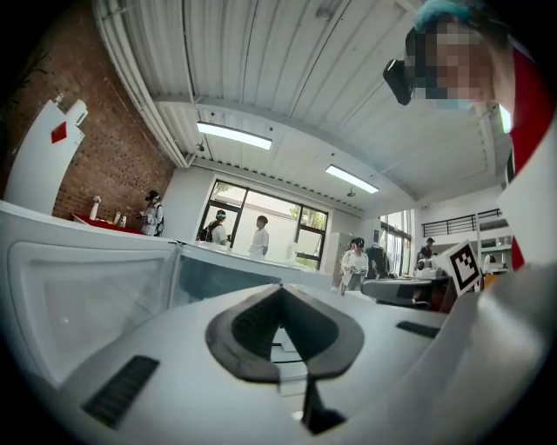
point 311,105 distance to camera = 1.15 m.
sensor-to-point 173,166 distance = 2.22 m.
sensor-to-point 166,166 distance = 2.01 m.
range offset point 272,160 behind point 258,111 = 1.00 m.
